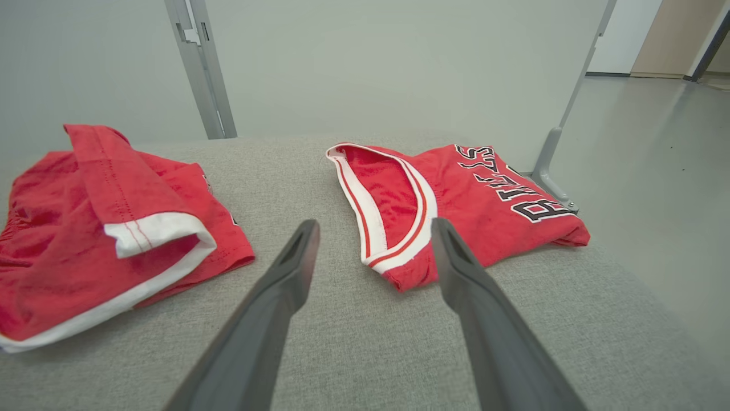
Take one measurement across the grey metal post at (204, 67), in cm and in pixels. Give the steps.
Physical size ≈ 7.6 cm
Endpoints: (186, 72), (219, 63)
Apparent size = √((219 - 186)² + (72 - 63)²) = 34 px
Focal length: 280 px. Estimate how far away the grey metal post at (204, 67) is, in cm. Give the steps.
Depth = focal length · physical size / apparent size = 280 · 7.6 / 34 = 62.6 cm
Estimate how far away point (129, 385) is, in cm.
15.5
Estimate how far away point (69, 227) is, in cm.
16.5
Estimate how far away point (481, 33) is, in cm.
67.9
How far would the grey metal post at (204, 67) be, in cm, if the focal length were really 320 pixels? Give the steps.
Depth = focal length · physical size / apparent size = 320 · 7.6 / 34 = 71.5 cm
